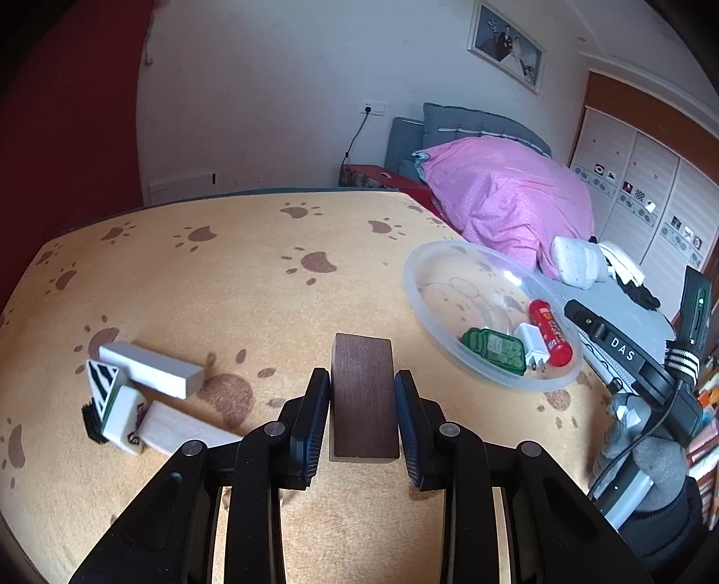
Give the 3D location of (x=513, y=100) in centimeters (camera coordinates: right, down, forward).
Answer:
(134.8, -179.8, 166.1)

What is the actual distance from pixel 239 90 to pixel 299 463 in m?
1.61

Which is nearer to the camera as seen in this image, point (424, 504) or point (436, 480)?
point (436, 480)

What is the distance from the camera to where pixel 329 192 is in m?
0.47

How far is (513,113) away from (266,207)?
2561 mm

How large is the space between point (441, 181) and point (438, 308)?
4.280 feet

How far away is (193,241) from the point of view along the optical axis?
0.29 meters

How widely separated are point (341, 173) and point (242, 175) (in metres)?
0.58

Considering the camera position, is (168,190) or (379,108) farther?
(379,108)

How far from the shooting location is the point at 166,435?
0.12m

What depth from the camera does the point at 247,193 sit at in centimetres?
42.5

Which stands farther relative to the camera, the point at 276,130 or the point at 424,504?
the point at 276,130

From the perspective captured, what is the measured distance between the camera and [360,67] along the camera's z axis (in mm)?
1170

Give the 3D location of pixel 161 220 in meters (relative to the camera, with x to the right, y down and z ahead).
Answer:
(-0.296, -0.127, 0.323)

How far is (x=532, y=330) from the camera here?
0.25 meters

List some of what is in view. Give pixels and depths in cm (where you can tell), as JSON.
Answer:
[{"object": "paw-print table cover", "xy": [251, 277], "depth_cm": 26.5}, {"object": "clear plastic bowl", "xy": [419, 310]}, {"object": "white charger plug", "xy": [533, 346], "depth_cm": 23.3}, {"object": "dark brown wooden block", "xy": [363, 395], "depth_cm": 11.2}, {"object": "green tin", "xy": [494, 351], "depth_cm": 22.3}, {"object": "mahjong tile", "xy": [121, 418]}]

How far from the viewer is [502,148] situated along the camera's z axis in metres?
1.28

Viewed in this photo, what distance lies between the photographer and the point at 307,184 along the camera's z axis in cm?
155.0
